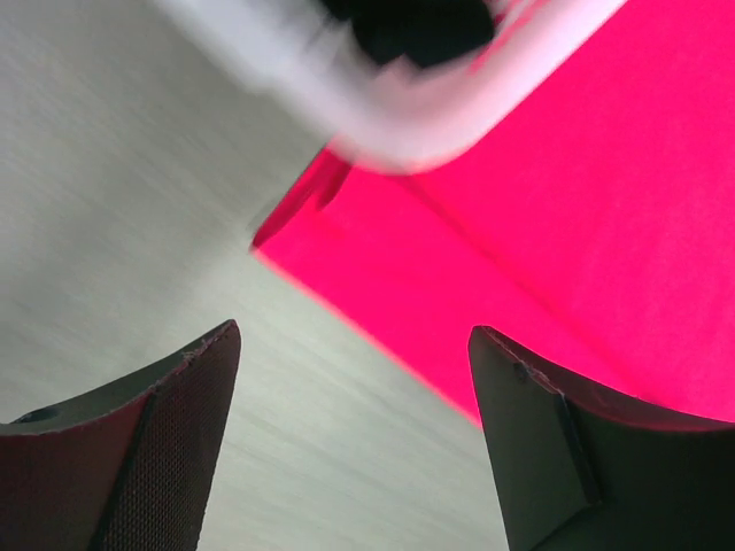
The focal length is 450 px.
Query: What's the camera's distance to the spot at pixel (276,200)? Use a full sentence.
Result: The camera sees the spot at pixel (276,200) at a depth of 25.4 centimeters.
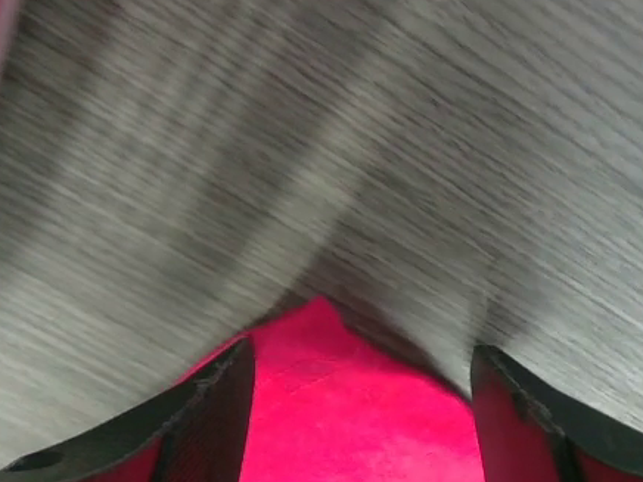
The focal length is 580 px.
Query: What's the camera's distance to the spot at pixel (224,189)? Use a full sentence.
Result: The camera sees the spot at pixel (224,189) at a depth of 14.5 centimeters.
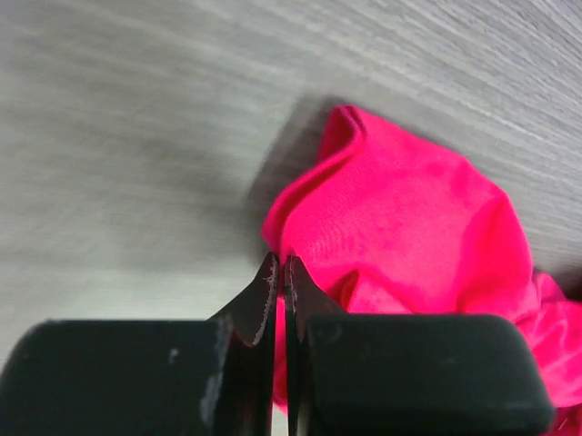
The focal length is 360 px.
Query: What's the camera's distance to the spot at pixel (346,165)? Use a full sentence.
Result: The camera sees the spot at pixel (346,165) at a depth of 14.1 centimeters.
